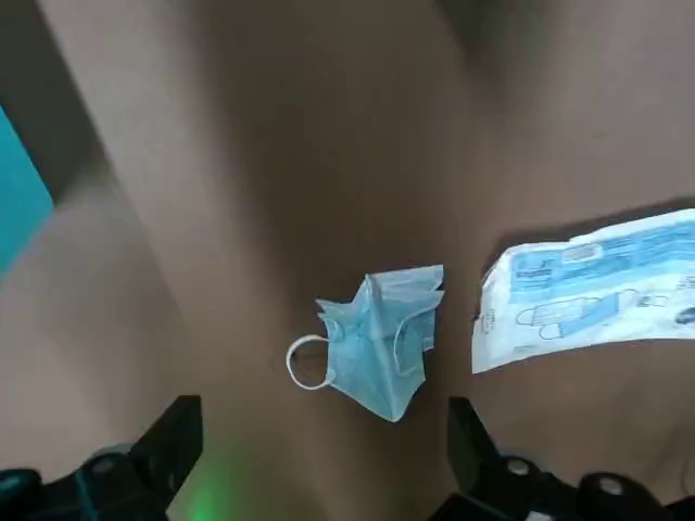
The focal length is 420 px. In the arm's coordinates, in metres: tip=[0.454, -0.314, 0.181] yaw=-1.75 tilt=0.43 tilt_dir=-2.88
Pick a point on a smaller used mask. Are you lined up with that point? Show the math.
Smaller used mask: at (380, 333)
Where the gripper would land: (294, 219)
Gap right in the image ~ 0.061 m
Gap up in the image ~ -0.094 m
Image right, in the arm's axes = (cos(yaw), sin(yaw)) = (cos(-1.75), sin(-1.75)) = (-0.178, -0.984)
Image up, in the arm's axes = (-sin(yaw), cos(yaw)) = (0.984, -0.178)
Move = gap right * image right + gap up * image up = 0.061 * (-0.178, -0.984) + (-0.094) * (0.984, -0.178) = (-0.103, -0.043) m
Goal = tip + move = (0.454, -0.314) + (-0.103, -0.043) = (0.351, -0.357) m
Distance to move = sqrt((-0.103)**2 + (-0.043)**2) = 0.112 m
Lined up (within 0.02 m)? 0.112 >= 0.02, so no
